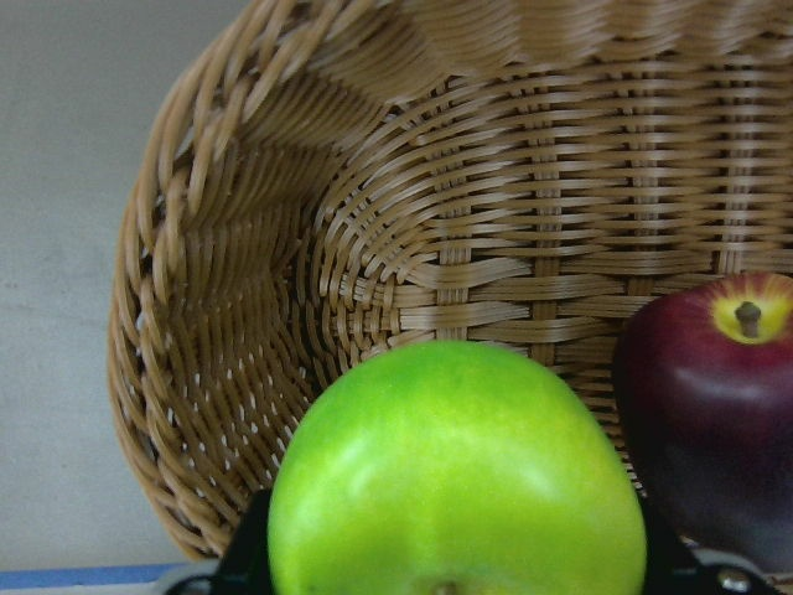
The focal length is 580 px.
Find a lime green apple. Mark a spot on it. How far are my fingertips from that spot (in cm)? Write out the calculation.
Where the fingertips would meet: pixel (441, 505), depth ≈ 16.0 cm
Lime green apple: pixel (447, 470), depth ≈ 11.1 cm
Forward = object depth − fingertip depth = 11.1 − 16.0 = -4.9 cm
Right of the fingertips ≈ -0.2 cm
Down from the fingertips ≈ -2.4 cm
Distance = √(forward² + right² + down²) = √((-4.9)² + (-0.2)² + (-2.4)²) = 5.5 cm
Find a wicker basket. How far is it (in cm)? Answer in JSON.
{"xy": [373, 176], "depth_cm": 19.7}
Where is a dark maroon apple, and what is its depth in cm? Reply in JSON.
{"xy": [703, 358], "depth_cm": 16.1}
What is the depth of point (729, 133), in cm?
19.5
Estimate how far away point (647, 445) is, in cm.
17.5
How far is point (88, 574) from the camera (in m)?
0.253
